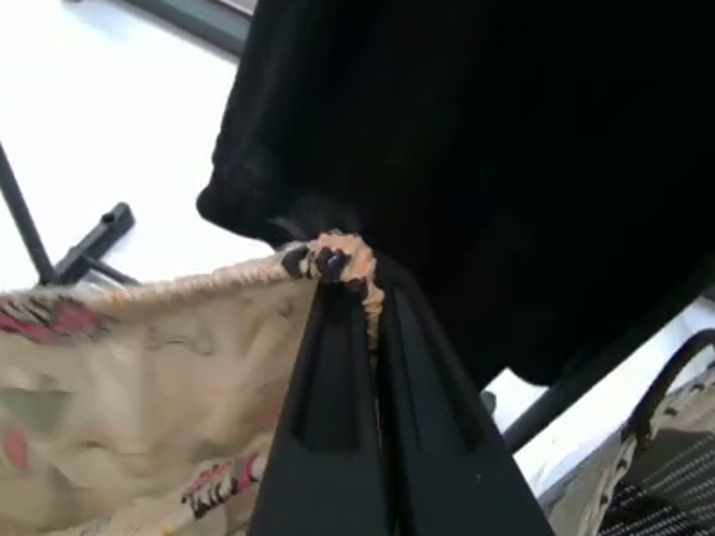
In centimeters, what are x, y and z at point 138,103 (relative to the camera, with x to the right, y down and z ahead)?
(-45.6, -34.2, 118.8)

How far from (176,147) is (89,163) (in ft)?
0.548

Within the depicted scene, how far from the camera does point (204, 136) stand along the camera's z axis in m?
1.179

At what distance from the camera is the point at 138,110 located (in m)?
1.175

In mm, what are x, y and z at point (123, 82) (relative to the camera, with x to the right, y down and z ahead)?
(-497, -396, 1213)

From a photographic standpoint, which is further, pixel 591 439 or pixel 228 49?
pixel 228 49

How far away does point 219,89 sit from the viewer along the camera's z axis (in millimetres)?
1261

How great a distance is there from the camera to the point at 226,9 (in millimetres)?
1282

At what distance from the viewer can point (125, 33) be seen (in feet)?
4.255

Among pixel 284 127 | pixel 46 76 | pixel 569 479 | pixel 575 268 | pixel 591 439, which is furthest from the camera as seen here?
pixel 46 76

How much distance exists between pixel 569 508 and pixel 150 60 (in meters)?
1.191

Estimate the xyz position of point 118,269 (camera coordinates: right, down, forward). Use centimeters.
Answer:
(-41.0, 0.2, 97.3)

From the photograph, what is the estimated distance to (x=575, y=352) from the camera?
1.593ft

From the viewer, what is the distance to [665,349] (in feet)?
3.612

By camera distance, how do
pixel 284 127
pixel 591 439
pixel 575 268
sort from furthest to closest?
1. pixel 591 439
2. pixel 575 268
3. pixel 284 127

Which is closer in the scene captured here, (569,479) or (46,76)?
(569,479)

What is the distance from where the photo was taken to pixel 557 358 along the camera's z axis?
48.7 centimetres

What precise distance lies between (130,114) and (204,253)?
0.376 m

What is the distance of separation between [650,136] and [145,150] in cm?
100.5

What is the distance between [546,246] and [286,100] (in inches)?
7.75

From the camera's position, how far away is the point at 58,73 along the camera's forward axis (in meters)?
1.193

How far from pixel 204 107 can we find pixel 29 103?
1.143 feet

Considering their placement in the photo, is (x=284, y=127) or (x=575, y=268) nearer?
(x=284, y=127)
